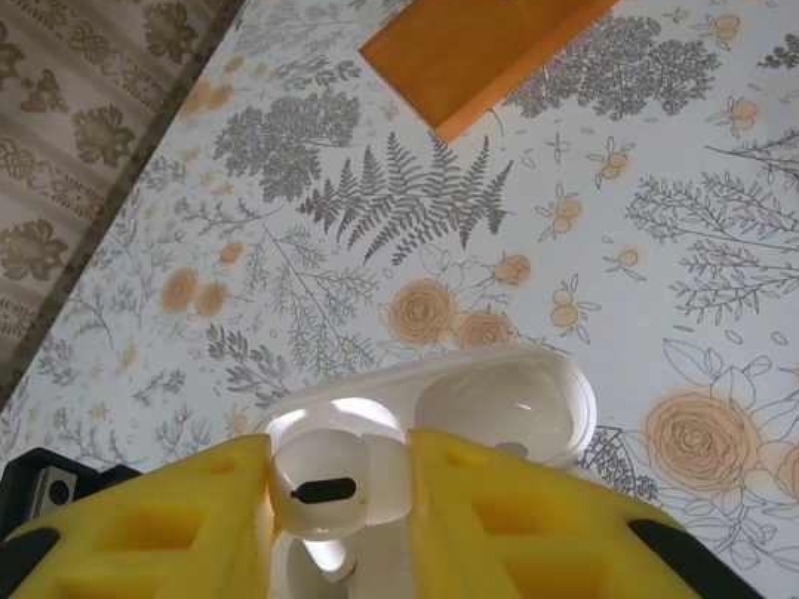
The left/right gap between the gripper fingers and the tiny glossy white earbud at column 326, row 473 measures 0.2 centimetres to the left.
